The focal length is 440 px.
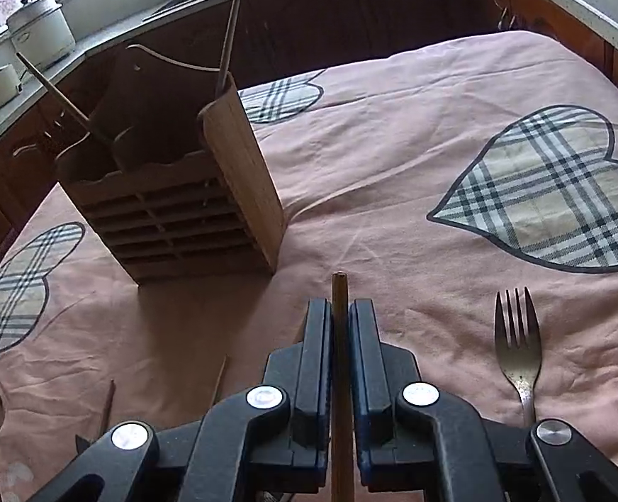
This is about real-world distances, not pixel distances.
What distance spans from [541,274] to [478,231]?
0.200 ft

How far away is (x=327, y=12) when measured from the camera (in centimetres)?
128.3

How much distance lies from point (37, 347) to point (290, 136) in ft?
1.173

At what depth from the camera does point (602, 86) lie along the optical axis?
37.3 centimetres

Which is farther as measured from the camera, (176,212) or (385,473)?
(176,212)

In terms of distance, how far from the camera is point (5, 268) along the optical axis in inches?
19.42

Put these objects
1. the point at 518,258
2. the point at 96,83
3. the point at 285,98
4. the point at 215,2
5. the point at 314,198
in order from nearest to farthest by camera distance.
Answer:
the point at 518,258
the point at 314,198
the point at 285,98
the point at 215,2
the point at 96,83

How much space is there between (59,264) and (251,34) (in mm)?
1185

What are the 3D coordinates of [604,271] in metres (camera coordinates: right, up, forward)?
(0.190, -0.019, 0.237)

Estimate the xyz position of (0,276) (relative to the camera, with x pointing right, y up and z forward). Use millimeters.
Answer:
(-415, -48, 481)

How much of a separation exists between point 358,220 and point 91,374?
0.258 metres

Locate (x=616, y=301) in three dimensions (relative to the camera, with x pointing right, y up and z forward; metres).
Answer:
(0.187, -0.037, 0.220)

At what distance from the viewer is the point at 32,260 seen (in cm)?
48.2

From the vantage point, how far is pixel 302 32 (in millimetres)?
1344

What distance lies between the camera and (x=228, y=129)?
0.290m

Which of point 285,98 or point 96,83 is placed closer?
point 285,98

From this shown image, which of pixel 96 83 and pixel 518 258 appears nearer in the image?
pixel 518 258

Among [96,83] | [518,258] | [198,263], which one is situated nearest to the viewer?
[518,258]

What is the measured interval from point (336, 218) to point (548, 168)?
18.4 cm

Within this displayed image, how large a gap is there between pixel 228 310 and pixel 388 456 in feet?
0.898

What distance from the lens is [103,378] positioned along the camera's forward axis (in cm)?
31.5

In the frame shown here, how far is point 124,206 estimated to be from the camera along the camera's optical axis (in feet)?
1.033

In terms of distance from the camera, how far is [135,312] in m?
0.360
